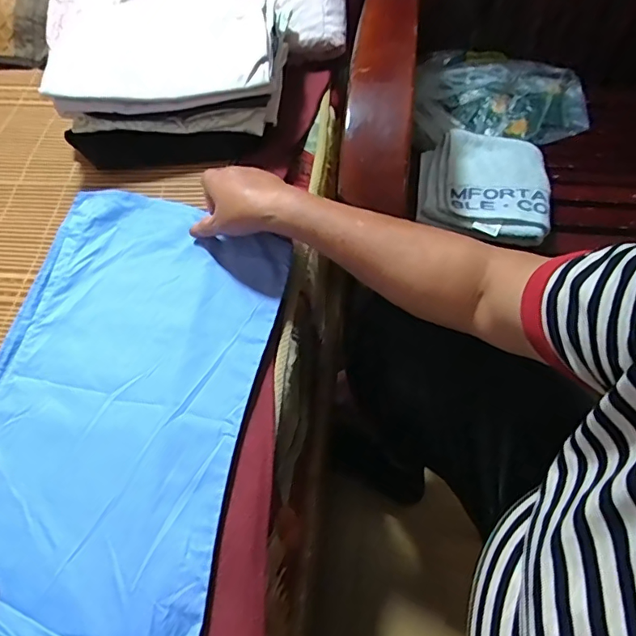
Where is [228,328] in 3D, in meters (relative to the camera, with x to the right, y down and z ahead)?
(-0.095, 0.011, 0.534)

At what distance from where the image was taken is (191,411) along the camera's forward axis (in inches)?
18.97

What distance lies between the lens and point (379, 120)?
1.748ft

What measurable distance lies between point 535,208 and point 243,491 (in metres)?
0.52

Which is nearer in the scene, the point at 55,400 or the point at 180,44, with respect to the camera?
the point at 55,400

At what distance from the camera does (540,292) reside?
1.226 feet

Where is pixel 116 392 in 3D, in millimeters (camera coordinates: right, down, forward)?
(-201, 75, 501)

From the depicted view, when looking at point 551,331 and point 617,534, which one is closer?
point 617,534

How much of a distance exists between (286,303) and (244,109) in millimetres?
246

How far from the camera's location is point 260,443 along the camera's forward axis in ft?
1.56

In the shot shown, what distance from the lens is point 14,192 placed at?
2.183 feet

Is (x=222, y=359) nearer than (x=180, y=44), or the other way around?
(x=222, y=359)

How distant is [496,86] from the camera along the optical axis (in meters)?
0.84

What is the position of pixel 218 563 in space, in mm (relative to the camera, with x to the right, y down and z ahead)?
(-82, 204, 416)

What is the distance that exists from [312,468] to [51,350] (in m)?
0.34

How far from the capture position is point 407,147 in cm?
51.0

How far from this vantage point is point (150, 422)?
18.75 inches

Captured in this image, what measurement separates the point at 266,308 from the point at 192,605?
281 millimetres

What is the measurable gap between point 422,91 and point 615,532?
762 millimetres

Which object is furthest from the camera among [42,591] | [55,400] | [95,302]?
[95,302]

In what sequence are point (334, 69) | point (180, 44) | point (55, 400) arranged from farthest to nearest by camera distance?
point (334, 69) > point (180, 44) > point (55, 400)

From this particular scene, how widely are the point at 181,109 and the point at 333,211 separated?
0.27 m

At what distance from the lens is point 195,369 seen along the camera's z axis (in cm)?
51.0
